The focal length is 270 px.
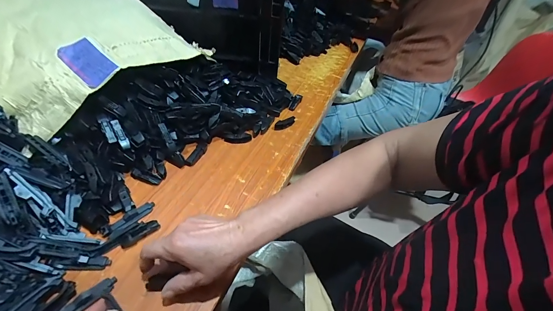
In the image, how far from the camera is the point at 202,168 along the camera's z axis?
478 mm

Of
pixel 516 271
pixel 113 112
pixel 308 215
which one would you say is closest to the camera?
pixel 516 271

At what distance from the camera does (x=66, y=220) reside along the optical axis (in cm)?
36.0

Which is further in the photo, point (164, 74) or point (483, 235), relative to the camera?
point (164, 74)

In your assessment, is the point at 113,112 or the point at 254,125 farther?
the point at 254,125

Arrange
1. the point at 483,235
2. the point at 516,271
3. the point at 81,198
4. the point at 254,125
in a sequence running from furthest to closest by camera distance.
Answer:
the point at 254,125, the point at 81,198, the point at 483,235, the point at 516,271

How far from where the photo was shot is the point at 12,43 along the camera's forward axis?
41.9 cm

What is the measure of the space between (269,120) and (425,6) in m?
0.490

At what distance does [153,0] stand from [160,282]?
548 millimetres

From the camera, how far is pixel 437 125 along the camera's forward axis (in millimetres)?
308

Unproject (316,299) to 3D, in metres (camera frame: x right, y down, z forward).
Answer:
(0.063, 0.228, 0.421)

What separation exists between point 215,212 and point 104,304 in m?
0.178

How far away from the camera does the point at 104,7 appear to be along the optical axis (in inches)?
19.50

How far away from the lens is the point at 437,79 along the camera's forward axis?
2.497 ft

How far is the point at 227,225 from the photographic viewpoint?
0.331 m

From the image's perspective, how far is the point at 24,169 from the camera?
35.8 centimetres

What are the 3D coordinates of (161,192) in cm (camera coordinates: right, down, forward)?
(-19.0, 6.2, 44.0)

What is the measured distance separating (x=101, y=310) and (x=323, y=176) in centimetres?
29.1

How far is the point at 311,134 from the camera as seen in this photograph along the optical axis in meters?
0.559

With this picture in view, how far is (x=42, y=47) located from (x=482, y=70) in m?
1.842

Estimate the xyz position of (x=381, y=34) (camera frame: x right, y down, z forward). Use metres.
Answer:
(0.375, -0.434, 0.948)

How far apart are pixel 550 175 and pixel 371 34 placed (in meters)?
0.893
